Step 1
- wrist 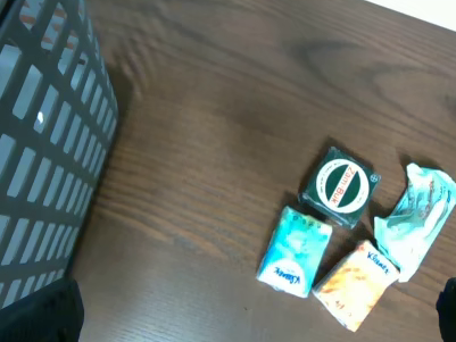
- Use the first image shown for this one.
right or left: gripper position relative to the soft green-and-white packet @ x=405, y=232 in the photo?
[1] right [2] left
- 2
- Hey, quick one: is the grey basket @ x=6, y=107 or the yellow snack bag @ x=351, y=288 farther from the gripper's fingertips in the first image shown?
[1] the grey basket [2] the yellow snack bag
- 2
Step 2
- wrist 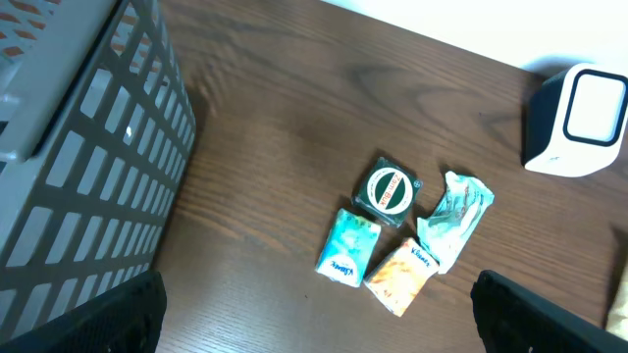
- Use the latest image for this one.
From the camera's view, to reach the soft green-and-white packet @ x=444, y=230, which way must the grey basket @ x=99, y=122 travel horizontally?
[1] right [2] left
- 1
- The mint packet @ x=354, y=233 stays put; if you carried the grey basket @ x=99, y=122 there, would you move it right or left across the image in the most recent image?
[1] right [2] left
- 1
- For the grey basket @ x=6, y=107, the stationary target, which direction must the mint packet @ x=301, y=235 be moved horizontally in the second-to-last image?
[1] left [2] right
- 1
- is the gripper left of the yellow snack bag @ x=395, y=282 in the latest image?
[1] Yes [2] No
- 1
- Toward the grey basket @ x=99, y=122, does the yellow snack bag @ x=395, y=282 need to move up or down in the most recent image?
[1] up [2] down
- 1
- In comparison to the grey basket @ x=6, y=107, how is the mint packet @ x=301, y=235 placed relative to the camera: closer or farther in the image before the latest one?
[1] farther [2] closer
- 1
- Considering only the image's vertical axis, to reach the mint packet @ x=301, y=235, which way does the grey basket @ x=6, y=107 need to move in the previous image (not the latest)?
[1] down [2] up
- 1
